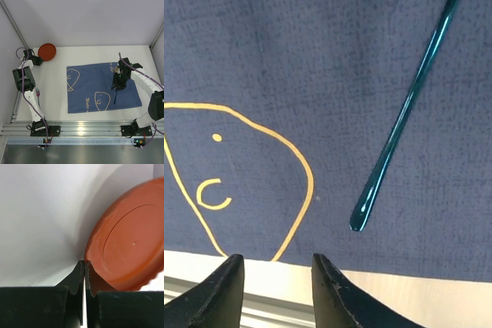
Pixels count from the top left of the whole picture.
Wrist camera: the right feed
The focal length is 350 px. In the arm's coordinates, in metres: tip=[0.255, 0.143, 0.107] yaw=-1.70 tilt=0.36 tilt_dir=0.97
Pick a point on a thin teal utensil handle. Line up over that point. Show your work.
Thin teal utensil handle: pixel (400, 129)
Where the gripper would land: (324, 154)
Error right in the image ≈ 0.040 m
Error up in the image ≈ 0.024 m
Image right, in the arm's axes = (cos(yaw), sin(yaw)) = (cos(-1.70), sin(-1.70)) = (-0.129, -0.992)
Image up, in the arm's axes = (-sin(yaw), cos(yaw)) = (0.992, -0.129)
Move = error right × image right + error up × image up = 0.040 × (-0.129, -0.992) + 0.024 × (0.992, -0.129) = (0.019, -0.043) m
New position = tip + move = (0.255, 0.143) + (0.019, -0.043) = (0.274, 0.100) m
Distance to move = √(0.019² + (-0.043)²) = 0.047 m
Lined up already (within 0.02 m)? 0.047 ≥ 0.02, so no
